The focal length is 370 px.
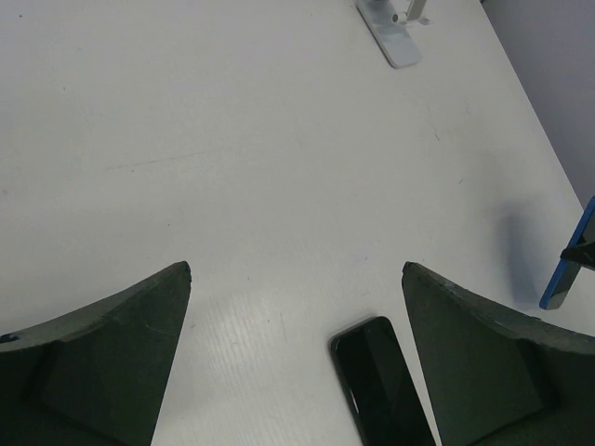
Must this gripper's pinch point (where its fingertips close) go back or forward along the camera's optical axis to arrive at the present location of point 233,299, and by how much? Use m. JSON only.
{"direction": "forward", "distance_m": 0.151}

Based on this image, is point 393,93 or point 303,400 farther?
point 393,93

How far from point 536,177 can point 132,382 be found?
0.657 meters

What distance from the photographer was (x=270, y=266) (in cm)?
32.4

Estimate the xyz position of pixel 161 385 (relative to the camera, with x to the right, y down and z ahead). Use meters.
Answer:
(-0.045, 0.051, 0.118)

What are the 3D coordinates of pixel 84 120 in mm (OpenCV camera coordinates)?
(-171, -86, 286)

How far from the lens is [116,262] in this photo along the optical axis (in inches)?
10.56

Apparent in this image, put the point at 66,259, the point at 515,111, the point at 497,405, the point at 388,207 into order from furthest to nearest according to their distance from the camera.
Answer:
the point at 515,111, the point at 388,207, the point at 66,259, the point at 497,405

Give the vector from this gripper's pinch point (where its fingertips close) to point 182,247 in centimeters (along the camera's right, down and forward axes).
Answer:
(-9.3, -0.2, 14.4)

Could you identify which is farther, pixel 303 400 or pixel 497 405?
pixel 303 400

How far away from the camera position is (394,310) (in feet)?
1.225

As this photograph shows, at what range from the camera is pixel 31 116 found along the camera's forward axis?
269 mm

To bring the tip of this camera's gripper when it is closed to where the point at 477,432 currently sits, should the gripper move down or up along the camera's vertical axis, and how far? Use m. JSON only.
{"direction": "down", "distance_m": 0.032}

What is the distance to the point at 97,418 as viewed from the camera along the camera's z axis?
0.082 metres

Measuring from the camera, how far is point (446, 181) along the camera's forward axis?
1.548 feet

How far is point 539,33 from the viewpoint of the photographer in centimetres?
64.8

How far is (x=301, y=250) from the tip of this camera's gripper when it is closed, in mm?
194

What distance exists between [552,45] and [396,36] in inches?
13.59

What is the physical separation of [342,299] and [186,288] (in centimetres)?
22.6

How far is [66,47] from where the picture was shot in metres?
0.296

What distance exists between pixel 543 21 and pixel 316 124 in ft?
1.781

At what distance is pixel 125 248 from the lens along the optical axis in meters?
0.274

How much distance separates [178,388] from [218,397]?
0.031m

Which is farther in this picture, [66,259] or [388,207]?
[388,207]

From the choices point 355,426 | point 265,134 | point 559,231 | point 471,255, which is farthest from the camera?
point 559,231

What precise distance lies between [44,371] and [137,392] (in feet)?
0.137

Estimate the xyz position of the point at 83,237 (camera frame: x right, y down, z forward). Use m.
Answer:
(-0.158, 0.006, 0.263)
